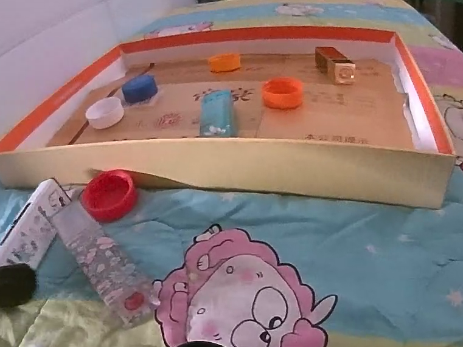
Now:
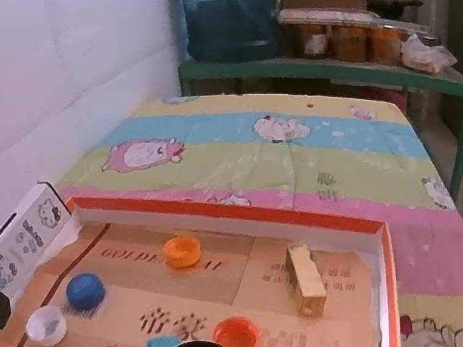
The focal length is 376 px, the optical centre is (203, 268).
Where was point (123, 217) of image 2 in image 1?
[165, 54]
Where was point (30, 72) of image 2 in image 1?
out of view
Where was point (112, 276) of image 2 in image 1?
[163, 79]
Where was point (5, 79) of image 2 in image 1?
out of view
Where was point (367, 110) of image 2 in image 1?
[376, 0]
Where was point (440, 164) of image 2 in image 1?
hidden
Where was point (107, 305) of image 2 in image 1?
[161, 97]
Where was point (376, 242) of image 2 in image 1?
[392, 47]
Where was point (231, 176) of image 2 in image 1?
hidden
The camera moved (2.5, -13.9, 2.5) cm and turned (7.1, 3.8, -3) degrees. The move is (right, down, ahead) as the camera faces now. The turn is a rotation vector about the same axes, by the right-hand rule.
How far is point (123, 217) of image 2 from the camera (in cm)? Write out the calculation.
Same point in image 1: (165, 54)
Lens distortion: too large to triangulate
Depth ~ 35.9 cm
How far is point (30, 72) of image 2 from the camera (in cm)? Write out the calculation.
Same point in image 1: out of view, so can't triangulate
Depth ~ 40.3 cm
